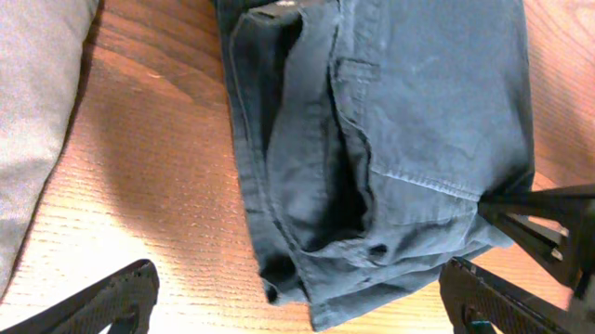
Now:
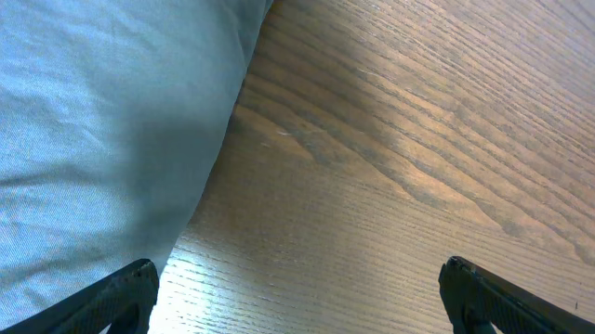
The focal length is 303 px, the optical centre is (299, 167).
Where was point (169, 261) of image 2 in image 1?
[38, 218]
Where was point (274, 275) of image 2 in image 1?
[164, 220]
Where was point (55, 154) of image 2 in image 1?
out of view
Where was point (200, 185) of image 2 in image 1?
[58, 133]
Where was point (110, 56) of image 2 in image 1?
out of view
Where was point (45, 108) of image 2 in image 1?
out of view
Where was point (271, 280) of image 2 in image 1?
[161, 226]
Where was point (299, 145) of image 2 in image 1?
[175, 87]
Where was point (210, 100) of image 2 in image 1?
[52, 38]
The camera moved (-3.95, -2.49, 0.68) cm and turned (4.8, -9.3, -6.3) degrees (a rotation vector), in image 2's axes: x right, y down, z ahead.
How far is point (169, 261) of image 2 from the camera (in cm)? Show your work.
In image 1: (38, 218)
Lens distortion: small
Corrected for the turn = (38, 218) rotated by (-4.8, 9.3, 6.3) degrees = (106, 213)
Parallax in x = 106 - 169 = -63 px
Pixels from centre = 106 - 299 = -193 px
Depth = (focal length * move right - pixels from centre * move ahead) / parallax = (303 * (-3.95) - (-193) * 0.68) / (-63) = (-1196.85 - (-131.24)) / (-63) = -1065.61 / (-63) = 16.9 cm
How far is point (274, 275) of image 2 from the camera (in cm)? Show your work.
In image 1: (164, 220)
Lens distortion: small
Corrected for the turn = (164, 220) rotated by (-4.8, 9.3, 6.3) degrees = (212, 231)
Parallax in x = 212 - 274 = -62 px
Pixels from centre = 212 - 299 = -87 px
Depth = (focal length * move right - pixels from centre * move ahead) / parallax = (303 * (-3.95) - (-87) * 0.68) / (-62) = (-1196.85 - (-59.16)) / (-62) = -1137.69 / (-62) = 18.3 cm
